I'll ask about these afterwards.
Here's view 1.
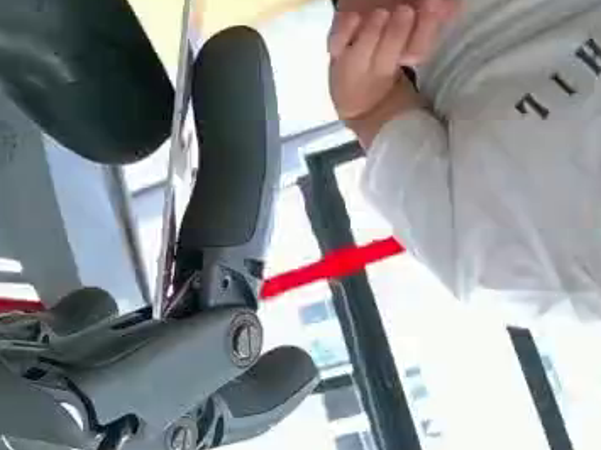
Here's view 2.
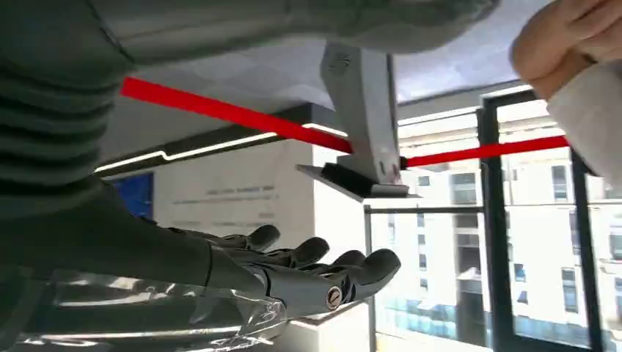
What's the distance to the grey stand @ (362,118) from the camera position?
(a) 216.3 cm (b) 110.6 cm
b
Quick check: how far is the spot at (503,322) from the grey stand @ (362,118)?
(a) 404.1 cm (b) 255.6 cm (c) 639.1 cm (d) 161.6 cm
b
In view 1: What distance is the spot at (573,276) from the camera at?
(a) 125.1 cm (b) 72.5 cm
b
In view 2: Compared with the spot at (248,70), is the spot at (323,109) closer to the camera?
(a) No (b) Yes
a
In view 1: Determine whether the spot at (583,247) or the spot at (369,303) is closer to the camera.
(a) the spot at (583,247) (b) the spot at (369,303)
a
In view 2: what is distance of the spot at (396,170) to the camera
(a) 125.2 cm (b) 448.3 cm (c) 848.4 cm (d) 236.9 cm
a
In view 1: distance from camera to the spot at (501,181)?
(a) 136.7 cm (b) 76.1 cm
b
